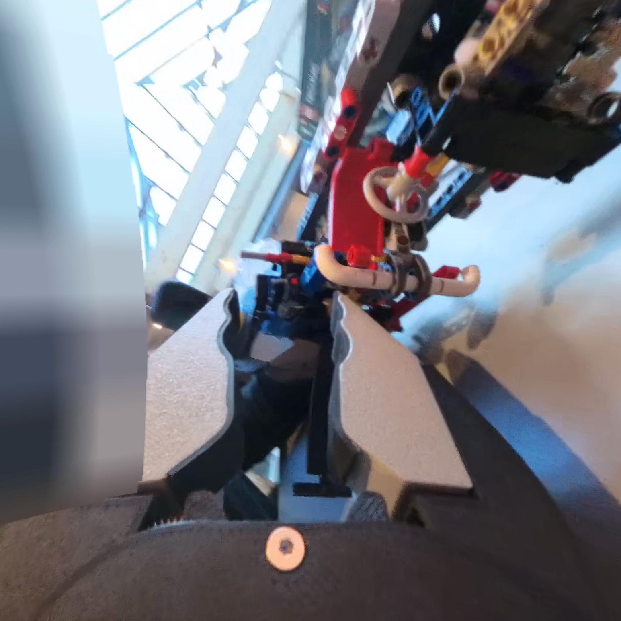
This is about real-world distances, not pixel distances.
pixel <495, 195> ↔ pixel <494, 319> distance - 10.2 centimetres
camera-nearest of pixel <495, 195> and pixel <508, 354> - pixel <508, 354>
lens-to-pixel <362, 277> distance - 13.6 centimetres
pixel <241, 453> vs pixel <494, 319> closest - pixel <241, 453>
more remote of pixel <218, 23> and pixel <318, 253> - pixel <218, 23>
